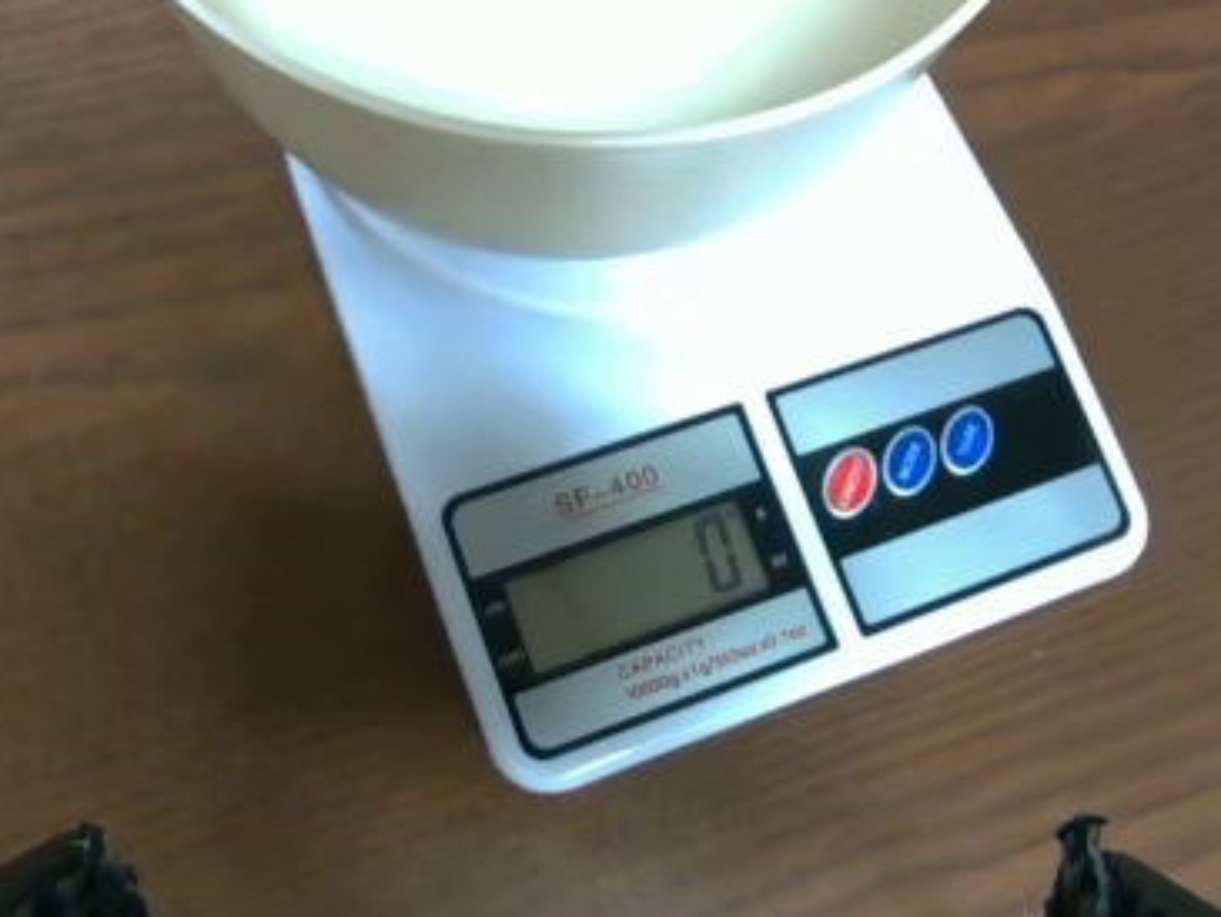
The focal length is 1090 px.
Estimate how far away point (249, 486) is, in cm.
24.0
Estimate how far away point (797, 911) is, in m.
0.22
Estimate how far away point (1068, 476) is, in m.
0.24
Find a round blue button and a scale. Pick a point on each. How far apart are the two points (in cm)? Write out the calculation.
Round blue button: at (968, 436), depth ≈ 23.6 cm
Scale: at (750, 446), depth ≈ 23.0 cm
Gap in the image plane ≈ 4.8 cm
Depth gap = 23.6 − 23.0 = 0.6 cm
Total distance = √(gap in the image plane² + depth gap²) = √(4.8² + 0.6²) = 4.8 cm
